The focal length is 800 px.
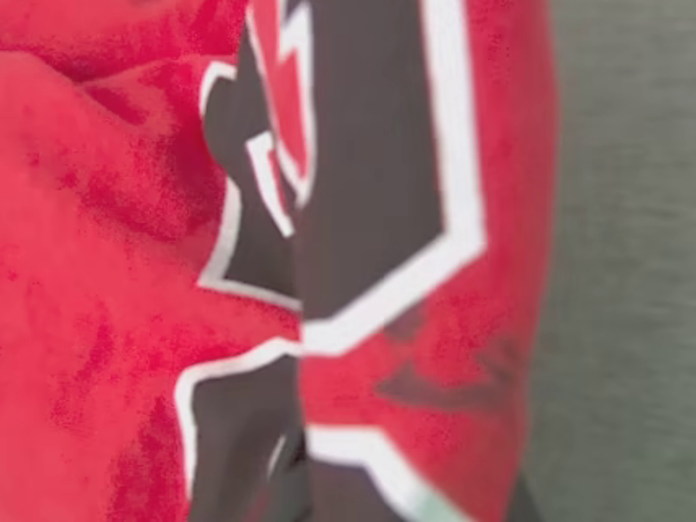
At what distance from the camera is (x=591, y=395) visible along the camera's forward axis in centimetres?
12.3

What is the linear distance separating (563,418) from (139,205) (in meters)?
0.07

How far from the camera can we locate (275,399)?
10.8 centimetres

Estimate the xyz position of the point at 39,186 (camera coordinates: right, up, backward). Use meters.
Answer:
(-0.049, 0.012, -0.128)

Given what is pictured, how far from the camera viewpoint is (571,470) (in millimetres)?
124

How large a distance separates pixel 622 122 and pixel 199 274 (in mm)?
69

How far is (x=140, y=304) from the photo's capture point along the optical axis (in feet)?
0.39

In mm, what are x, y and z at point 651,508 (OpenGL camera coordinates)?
(47, -38, -119)

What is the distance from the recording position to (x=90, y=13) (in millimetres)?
152

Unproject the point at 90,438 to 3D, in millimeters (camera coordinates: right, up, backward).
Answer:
(-39, -27, -121)

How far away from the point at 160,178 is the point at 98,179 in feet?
0.04

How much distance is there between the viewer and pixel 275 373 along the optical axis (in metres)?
0.10

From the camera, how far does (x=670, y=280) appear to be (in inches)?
4.69

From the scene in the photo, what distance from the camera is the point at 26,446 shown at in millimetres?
126

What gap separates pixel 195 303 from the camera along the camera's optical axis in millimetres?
116
